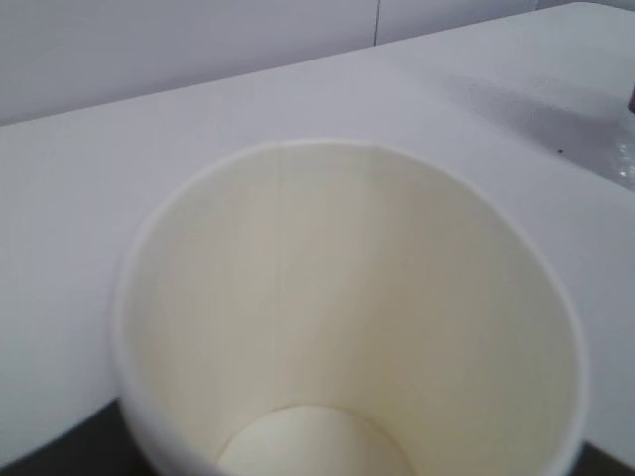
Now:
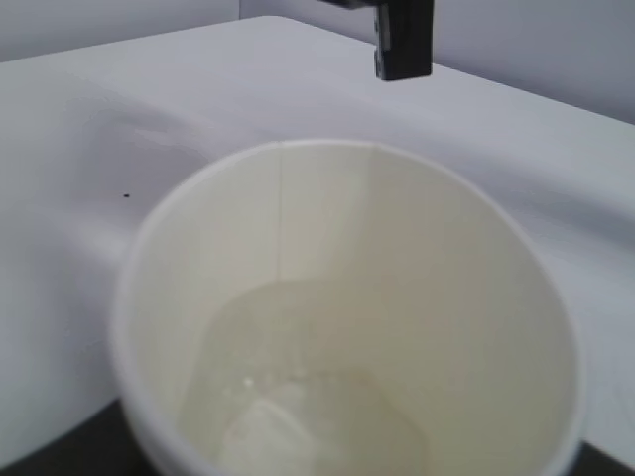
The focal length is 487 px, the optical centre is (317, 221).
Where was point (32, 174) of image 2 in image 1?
[469, 128]
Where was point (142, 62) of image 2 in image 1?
[492, 43]
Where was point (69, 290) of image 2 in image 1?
[566, 216]
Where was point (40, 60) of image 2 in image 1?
[411, 43]
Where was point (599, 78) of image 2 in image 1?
out of view
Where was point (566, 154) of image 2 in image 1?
out of view
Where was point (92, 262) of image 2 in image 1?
[568, 198]
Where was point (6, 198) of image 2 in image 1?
[464, 145]
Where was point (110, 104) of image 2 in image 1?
[490, 77]
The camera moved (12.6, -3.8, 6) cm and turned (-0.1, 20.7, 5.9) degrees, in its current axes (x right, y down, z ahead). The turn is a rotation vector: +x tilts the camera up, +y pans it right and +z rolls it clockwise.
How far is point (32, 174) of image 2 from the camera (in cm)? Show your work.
Match in image 1: (469, 128)
Lens distortion: small
Corrected for the turn = (469, 128) rotated by (0.1, -20.7, -5.9) degrees = (279, 125)
Parallax in x = 279 - 32 = 247 px
Pixels from centre = 279 - 317 = -38 px
Depth = (focal length × move right - pixels from centre × move ahead) / parallax = (487 × 12.6 - (-38) × 6) / 247 = (6136.2 - (-228)) / 247 = 6364.2 / 247 = 25.8 cm
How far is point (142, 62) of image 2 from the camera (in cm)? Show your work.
Match in image 1: (492, 43)
Lens distortion: small
Corrected for the turn = (492, 43) rotated by (0.1, -20.7, -5.9) degrees = (291, 44)
Parallax in x = 291 - 142 = 149 px
Pixels from centre = 291 - 317 = -26 px
Depth = (focal length × move right - pixels from centre × move ahead) / parallax = (487 × 12.6 - (-26) × 6) / 149 = (6136.2 - (-156)) / 149 = 6292.2 / 149 = 42.2 cm
